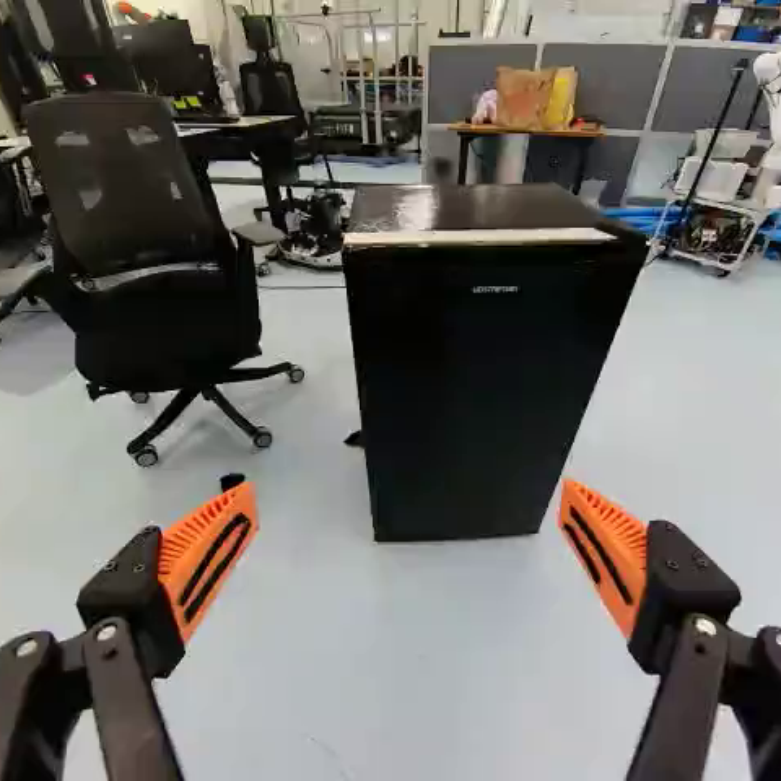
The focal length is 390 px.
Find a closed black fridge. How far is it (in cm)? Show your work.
Location: (490, 383)
Endpoints: (355, 362), (604, 362)
Size in pixels = 604 − 355 = 249 px
Actual size ≈ 44.4 cm
Distance = focal length × actual size / size in pixels = 390 × 44.4 / 249 = 69.5 cm
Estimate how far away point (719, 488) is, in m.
1.17
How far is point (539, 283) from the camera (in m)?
0.59
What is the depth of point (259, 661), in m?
0.83
